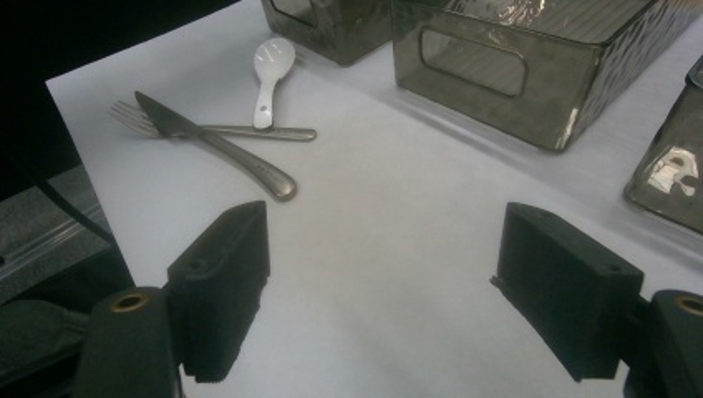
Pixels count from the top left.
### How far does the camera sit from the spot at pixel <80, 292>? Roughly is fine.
29 centimetres, roughly.

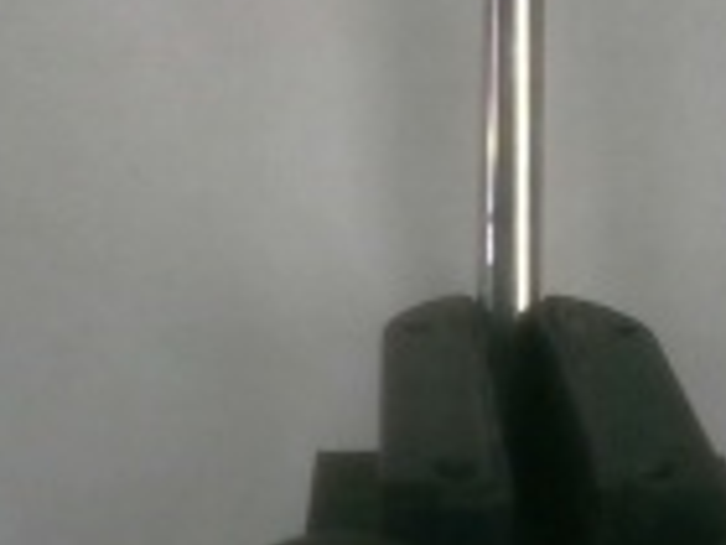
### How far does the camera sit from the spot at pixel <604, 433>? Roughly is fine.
8 centimetres, roughly.

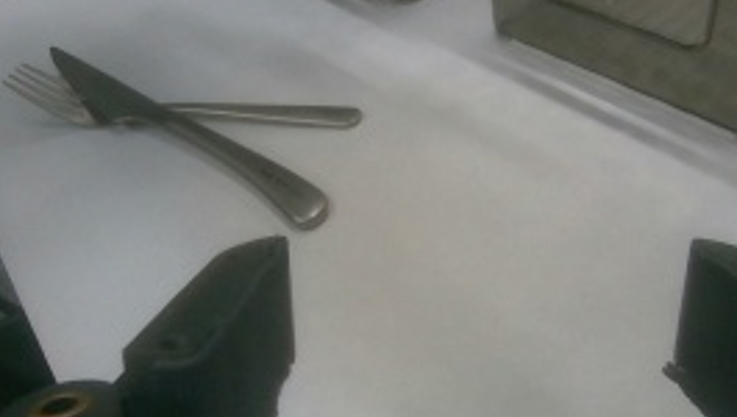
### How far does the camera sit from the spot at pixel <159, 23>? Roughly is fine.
40 centimetres, roughly.

